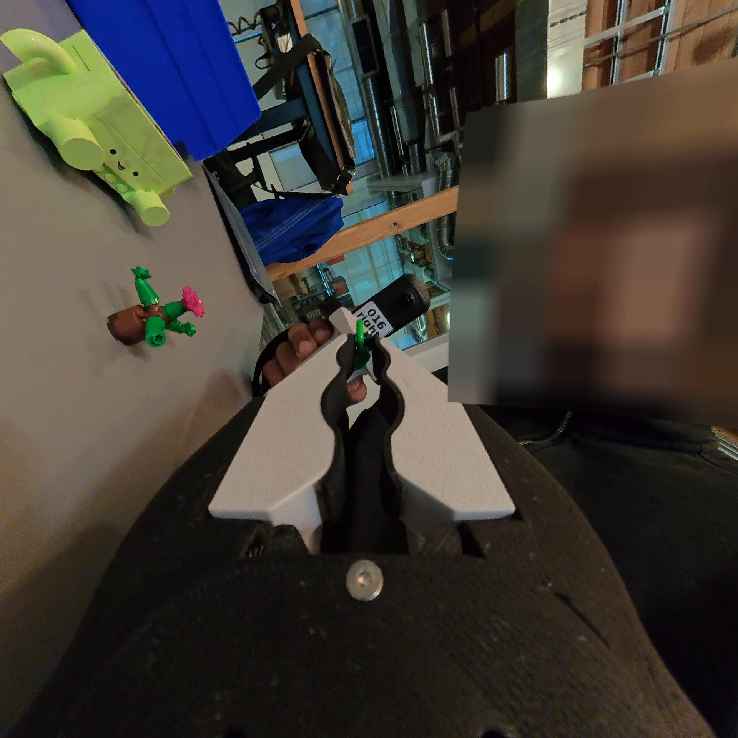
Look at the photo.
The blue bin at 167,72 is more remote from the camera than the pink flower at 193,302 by 0.111 m.
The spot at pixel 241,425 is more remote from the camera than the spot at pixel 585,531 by 0.024 m.
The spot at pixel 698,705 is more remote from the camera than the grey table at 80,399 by 0.054 m.
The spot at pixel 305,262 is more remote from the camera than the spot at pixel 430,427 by 2.586 m.
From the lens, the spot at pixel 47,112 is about 0.134 m away.
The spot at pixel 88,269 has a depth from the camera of 0.142 m.
